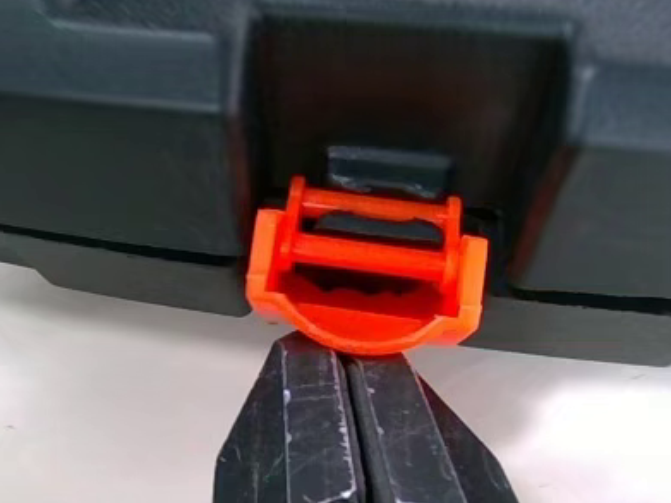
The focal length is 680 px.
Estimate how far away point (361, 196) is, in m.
0.078
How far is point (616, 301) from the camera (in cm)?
8.6
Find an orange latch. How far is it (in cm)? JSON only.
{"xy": [362, 294], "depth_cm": 8.3}
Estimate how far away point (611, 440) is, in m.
0.119
